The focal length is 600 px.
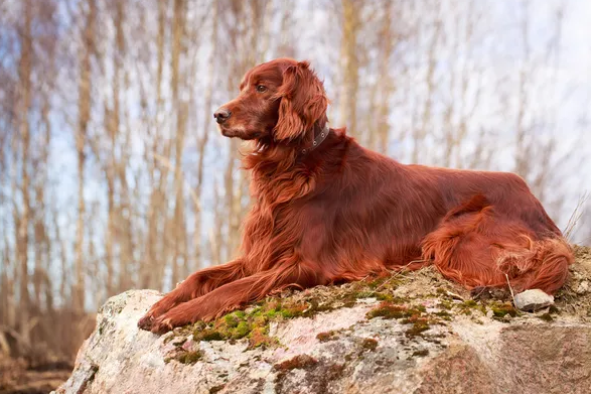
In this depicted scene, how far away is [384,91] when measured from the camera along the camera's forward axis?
1374cm

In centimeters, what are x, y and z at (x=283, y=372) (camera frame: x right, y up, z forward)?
(-6, -86, 297)

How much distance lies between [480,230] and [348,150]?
3.27 ft

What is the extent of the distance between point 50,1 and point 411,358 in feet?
47.9

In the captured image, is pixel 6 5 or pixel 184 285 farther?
pixel 6 5

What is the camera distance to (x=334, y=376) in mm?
2873

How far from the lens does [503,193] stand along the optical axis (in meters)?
4.09

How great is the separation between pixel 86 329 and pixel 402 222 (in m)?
10.4

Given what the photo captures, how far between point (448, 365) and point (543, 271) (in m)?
1.21

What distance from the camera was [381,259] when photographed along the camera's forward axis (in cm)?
387

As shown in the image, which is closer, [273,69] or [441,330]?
[441,330]

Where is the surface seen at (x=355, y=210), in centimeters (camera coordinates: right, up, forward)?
(39, -8, 388)

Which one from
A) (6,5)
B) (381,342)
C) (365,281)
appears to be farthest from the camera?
(6,5)

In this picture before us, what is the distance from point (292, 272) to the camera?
369 centimetres

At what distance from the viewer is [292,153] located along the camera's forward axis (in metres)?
3.82

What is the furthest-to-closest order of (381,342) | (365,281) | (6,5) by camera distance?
(6,5)
(365,281)
(381,342)

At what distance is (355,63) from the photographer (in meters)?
12.6

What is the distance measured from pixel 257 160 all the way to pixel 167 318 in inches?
45.0

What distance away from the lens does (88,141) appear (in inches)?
537

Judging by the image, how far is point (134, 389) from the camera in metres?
3.48

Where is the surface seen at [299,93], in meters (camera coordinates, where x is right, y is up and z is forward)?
(0.03, 0.64, 3.73)

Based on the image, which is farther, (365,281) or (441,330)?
(365,281)

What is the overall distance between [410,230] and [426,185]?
343mm
